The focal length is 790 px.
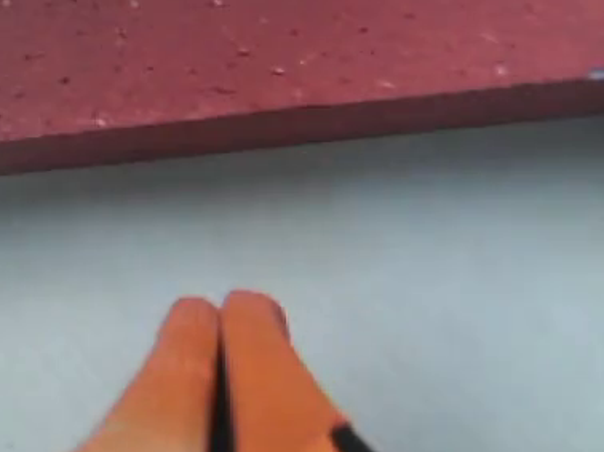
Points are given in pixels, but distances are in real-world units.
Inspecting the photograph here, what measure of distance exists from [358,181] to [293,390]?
0.12 metres

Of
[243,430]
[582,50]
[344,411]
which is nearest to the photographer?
[243,430]

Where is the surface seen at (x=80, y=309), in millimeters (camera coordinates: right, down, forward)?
(-56, 21, 200)

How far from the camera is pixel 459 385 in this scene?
0.20m

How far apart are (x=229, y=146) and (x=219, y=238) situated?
0.03 meters

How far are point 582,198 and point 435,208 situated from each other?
0.04 meters

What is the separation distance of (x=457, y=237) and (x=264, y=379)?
117mm

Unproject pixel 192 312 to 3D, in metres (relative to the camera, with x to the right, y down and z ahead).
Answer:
(-0.015, 0.012, 0.108)

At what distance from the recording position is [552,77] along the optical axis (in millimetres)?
151

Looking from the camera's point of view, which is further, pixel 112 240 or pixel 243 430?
pixel 112 240

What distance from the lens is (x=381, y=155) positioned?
0.20m

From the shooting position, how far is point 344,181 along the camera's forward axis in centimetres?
20.2

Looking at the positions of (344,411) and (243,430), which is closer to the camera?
(243,430)

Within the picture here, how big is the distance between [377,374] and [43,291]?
3.39 inches

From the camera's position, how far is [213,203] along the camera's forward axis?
0.20m

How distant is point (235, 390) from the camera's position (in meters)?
0.09

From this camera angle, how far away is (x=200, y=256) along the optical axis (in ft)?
0.66

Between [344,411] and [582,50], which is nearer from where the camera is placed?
[582,50]

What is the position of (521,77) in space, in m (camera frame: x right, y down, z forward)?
(0.041, -0.028, 0.151)

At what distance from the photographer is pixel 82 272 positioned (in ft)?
0.66

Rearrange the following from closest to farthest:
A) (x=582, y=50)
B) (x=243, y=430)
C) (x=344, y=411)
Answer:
(x=243, y=430) → (x=582, y=50) → (x=344, y=411)

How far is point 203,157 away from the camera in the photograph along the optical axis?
202mm
